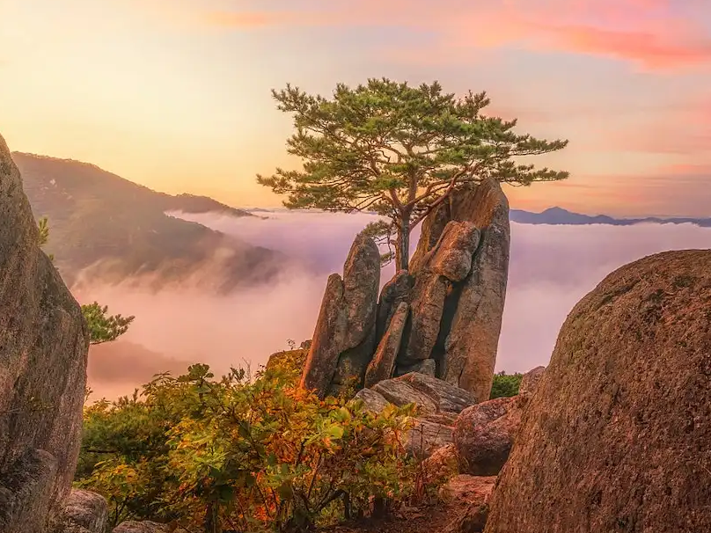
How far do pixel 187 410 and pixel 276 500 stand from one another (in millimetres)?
3908

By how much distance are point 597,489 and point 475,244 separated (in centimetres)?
1610

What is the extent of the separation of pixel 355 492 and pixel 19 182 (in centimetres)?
416

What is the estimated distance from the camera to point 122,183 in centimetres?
7250

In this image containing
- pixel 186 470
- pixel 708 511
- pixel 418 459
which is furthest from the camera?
pixel 418 459

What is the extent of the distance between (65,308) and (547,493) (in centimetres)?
524

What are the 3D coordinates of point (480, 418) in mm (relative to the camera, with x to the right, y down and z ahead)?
(2070, 2212, 9129)

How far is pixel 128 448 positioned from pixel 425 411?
602cm

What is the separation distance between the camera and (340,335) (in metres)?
18.7

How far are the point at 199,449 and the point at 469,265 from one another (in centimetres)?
1373

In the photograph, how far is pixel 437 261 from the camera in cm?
1916

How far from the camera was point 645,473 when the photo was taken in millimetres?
3181

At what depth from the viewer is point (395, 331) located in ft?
61.3

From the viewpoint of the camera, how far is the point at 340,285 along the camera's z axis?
19150 mm

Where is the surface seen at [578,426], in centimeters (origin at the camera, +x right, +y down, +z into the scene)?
(152, 103, 382)

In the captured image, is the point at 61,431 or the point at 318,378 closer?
the point at 61,431

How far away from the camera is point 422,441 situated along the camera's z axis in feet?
33.6

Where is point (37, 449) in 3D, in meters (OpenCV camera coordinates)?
(-2.60, 1.51, 6.65)

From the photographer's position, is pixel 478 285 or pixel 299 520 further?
pixel 478 285

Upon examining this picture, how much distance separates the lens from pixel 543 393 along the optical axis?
447 cm

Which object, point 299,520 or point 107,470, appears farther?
point 107,470

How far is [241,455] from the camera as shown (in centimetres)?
615

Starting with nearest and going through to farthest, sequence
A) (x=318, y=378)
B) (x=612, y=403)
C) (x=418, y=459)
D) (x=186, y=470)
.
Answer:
(x=612, y=403) → (x=186, y=470) → (x=418, y=459) → (x=318, y=378)
